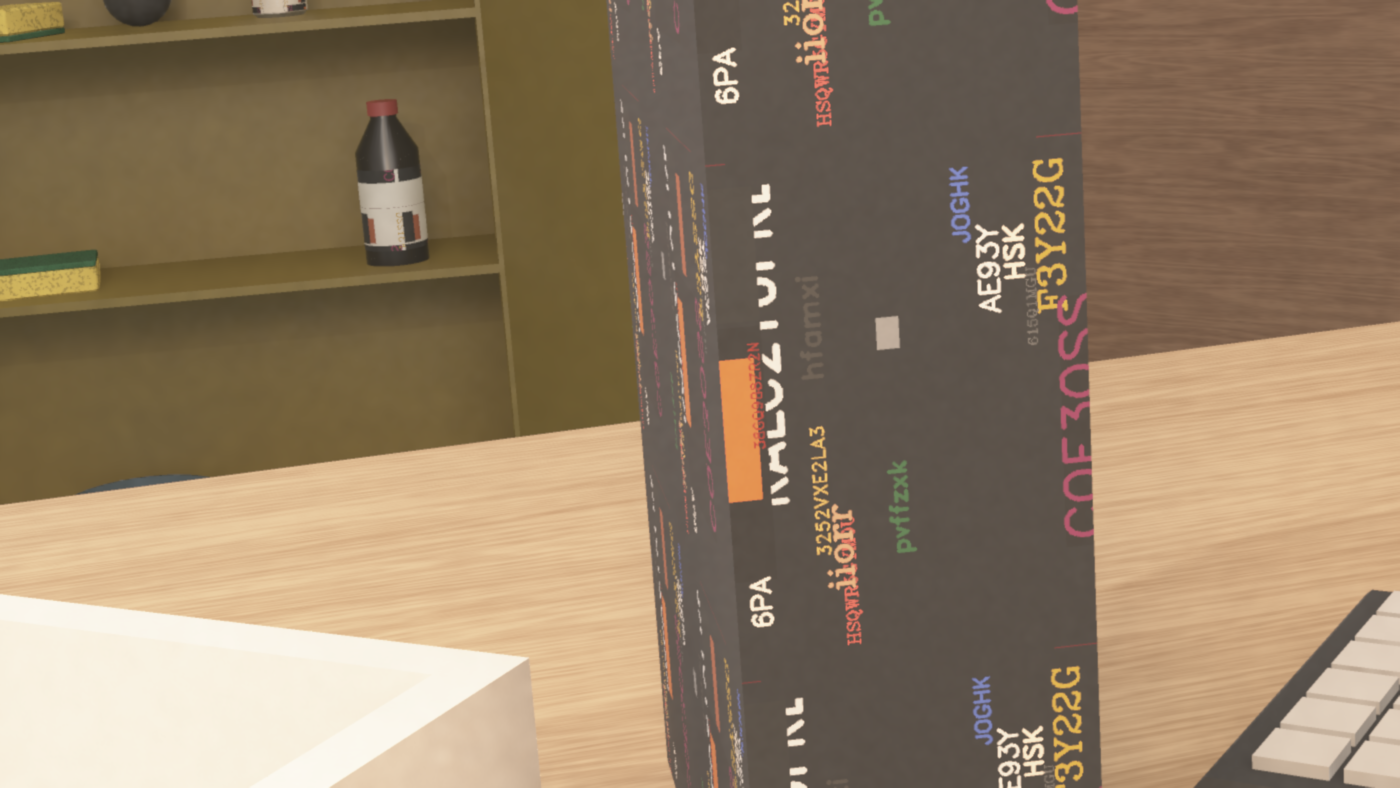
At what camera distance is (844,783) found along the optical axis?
35.9 cm

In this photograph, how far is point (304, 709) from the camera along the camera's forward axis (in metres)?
0.393

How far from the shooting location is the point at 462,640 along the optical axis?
2.029 ft

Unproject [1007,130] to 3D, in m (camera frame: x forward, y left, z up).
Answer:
(0.338, -0.047, 0.040)

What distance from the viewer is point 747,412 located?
343mm

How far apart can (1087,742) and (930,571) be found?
0.132ft

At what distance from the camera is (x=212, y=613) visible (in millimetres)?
657

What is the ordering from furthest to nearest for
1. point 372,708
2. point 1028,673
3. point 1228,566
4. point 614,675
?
point 1228,566
point 614,675
point 372,708
point 1028,673

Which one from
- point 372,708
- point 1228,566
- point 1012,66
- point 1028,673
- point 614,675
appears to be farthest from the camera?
point 1228,566

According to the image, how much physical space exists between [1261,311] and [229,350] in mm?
1295

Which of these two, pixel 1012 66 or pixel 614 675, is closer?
pixel 1012 66

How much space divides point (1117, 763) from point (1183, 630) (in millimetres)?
89

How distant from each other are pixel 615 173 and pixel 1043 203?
158.2 centimetres

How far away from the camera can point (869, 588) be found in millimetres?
352

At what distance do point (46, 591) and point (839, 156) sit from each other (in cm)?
43.0

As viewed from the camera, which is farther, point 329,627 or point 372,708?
point 329,627

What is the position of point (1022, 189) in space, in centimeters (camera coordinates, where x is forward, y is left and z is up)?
(34.1, -4.9, 3.1)

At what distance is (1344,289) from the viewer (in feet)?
8.968

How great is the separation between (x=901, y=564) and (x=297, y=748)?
0.387 feet

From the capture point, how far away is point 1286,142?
2.737 metres

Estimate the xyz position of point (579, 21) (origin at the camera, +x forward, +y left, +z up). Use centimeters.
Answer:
(191.7, 10.4, 32.0)

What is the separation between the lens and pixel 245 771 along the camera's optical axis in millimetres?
403

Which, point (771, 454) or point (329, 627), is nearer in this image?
point (771, 454)
